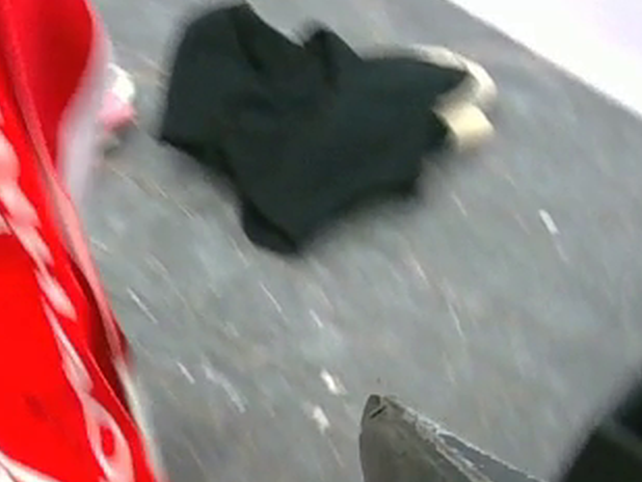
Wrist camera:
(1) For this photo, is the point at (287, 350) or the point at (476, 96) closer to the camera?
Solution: The point at (287, 350)
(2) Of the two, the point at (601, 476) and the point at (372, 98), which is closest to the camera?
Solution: The point at (601, 476)
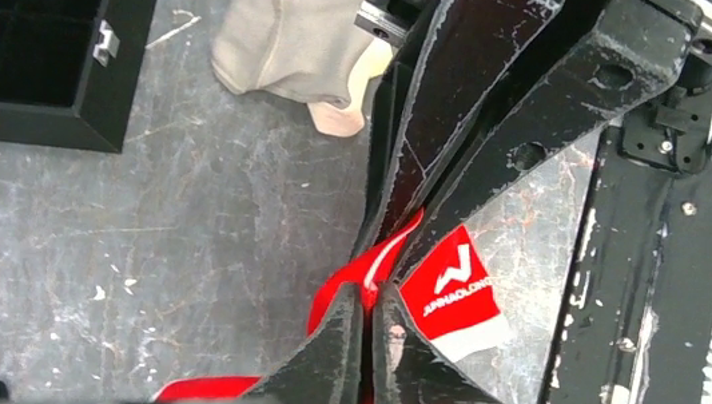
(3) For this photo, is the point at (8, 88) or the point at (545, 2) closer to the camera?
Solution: The point at (545, 2)
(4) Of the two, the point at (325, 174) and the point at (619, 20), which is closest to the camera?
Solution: The point at (619, 20)
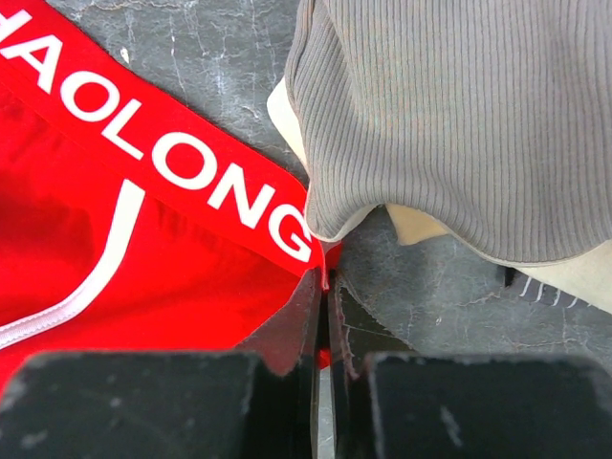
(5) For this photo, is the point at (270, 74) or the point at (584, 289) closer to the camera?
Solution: The point at (584, 289)
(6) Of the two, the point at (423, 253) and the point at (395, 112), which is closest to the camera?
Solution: The point at (395, 112)
